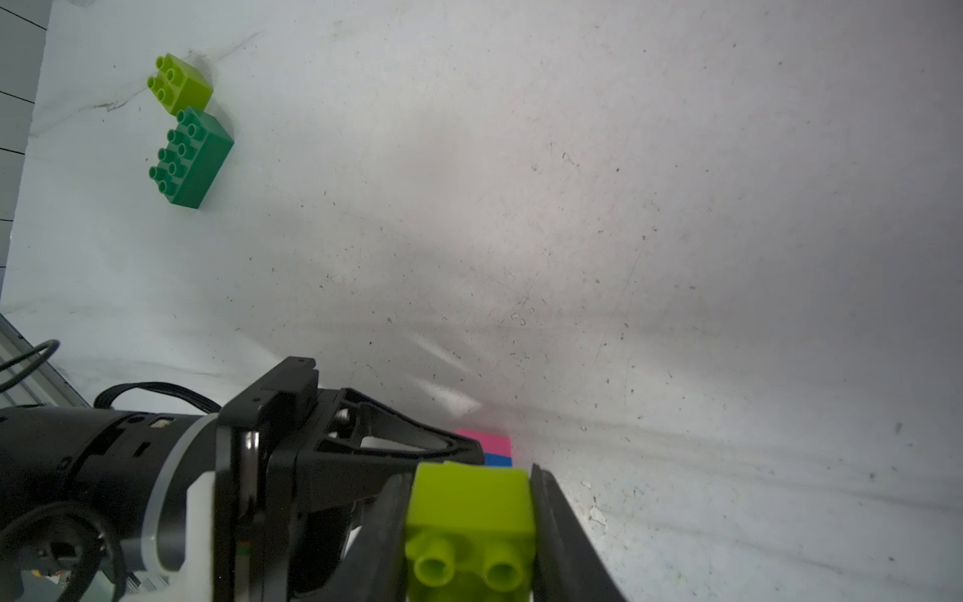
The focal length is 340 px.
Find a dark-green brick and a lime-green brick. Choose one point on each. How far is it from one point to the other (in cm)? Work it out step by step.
Dark-green brick: pixel (196, 156), depth ≈ 25.0 cm
Lime-green brick: pixel (179, 83), depth ≈ 25.3 cm
Offset across the image ≈ 5.5 cm
Depth offset = 25.3 - 25.0 = 0.3 cm
Distance = √(offset across the image² + depth offset²) = √(5.5² + 0.3²) = 5.5 cm
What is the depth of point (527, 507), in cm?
7.9
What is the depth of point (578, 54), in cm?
17.6
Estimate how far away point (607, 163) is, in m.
0.173
